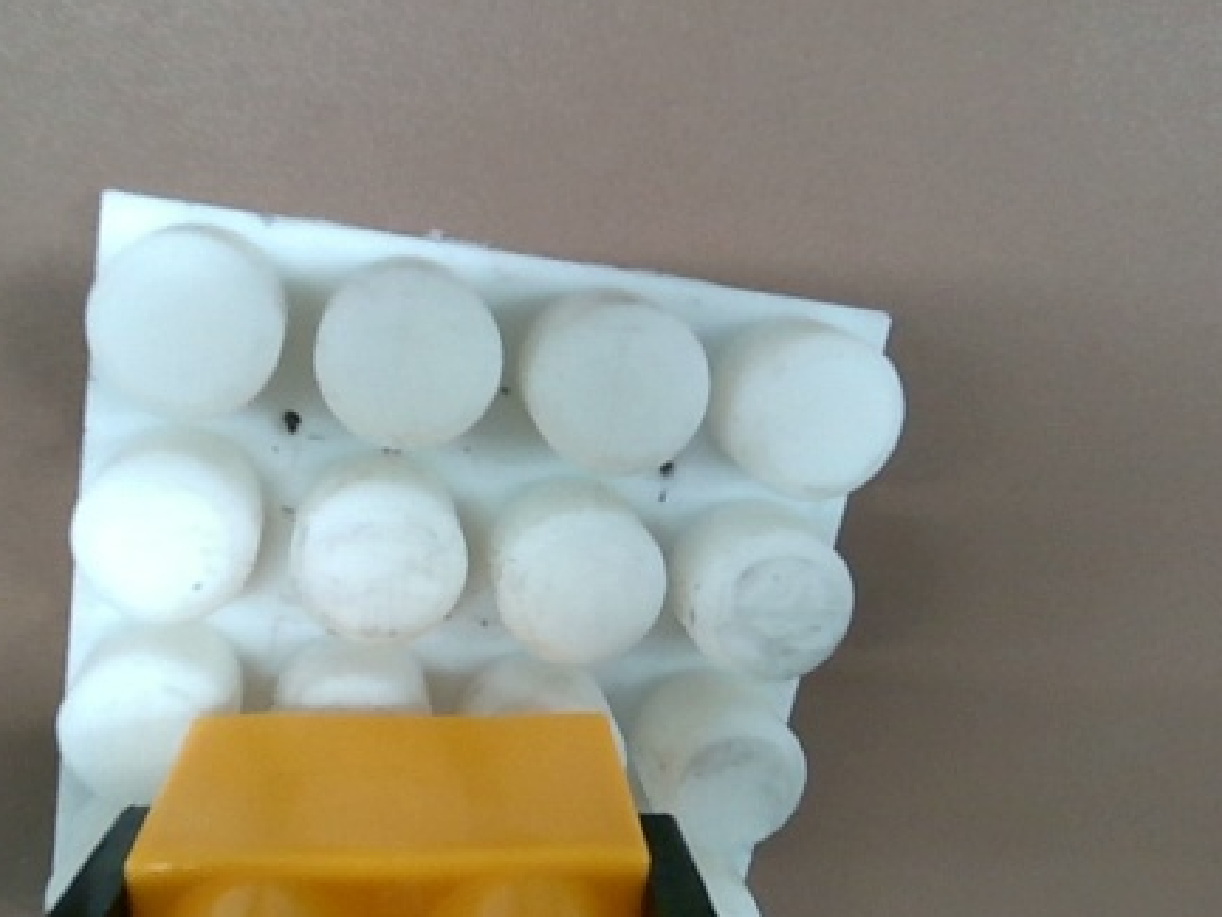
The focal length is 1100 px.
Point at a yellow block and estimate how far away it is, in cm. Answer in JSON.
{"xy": [368, 898], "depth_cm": 12.9}
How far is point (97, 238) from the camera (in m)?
0.170
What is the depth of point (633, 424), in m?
0.166
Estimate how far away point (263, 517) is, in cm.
17.2
